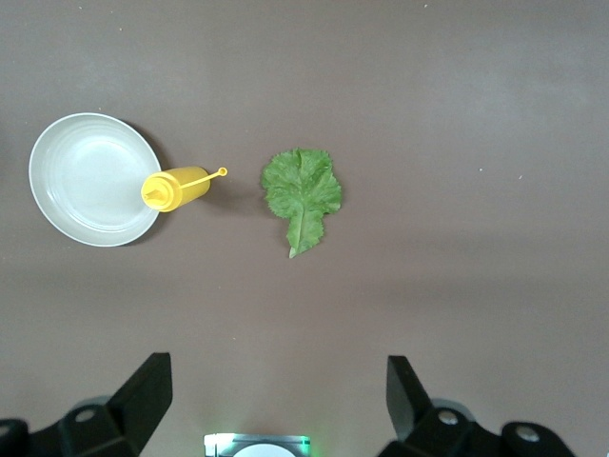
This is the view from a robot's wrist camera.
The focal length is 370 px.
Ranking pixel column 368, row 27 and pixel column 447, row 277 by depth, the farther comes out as pixel column 447, row 277.
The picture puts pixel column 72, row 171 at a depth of 559 mm.
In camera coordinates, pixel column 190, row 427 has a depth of 672 mm.
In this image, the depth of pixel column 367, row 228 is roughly 587 mm.
